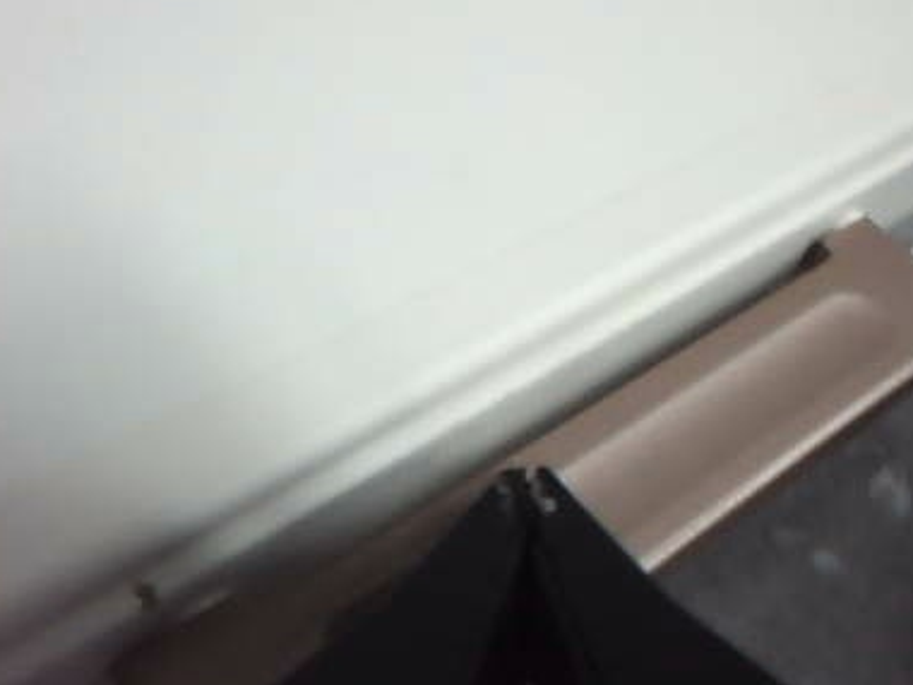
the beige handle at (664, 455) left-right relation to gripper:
right
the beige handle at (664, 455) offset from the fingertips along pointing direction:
27 mm
